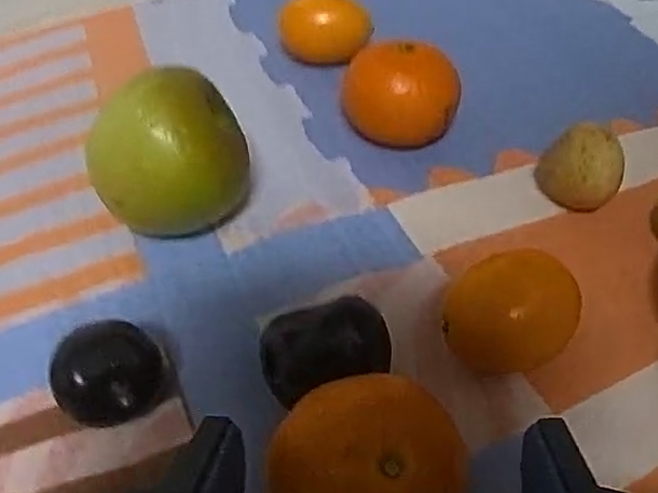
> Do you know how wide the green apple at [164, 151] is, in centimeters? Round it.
4 centimeters or so.
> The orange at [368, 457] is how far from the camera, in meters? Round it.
Close to 0.11 meters.
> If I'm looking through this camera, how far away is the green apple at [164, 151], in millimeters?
Depth: 169 millimeters.
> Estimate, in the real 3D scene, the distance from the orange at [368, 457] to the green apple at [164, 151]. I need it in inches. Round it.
Estimated: 4 inches.
